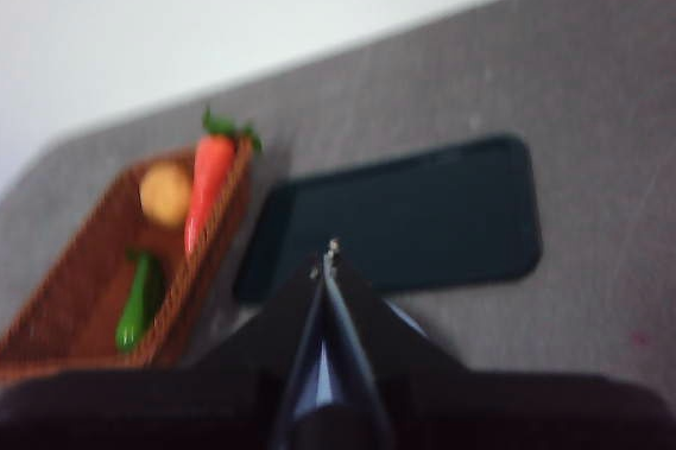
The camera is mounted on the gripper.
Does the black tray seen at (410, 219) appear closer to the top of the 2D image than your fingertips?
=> yes
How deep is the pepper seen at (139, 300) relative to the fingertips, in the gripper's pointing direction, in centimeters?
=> 29.9 cm
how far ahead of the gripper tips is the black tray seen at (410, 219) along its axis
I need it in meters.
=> 0.310 m
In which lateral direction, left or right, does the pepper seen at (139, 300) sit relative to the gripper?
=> left
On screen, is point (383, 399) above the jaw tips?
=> no
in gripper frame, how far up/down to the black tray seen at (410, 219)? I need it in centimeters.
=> down by 14.1 cm
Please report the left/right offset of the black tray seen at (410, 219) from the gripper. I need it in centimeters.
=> right by 7.4 cm
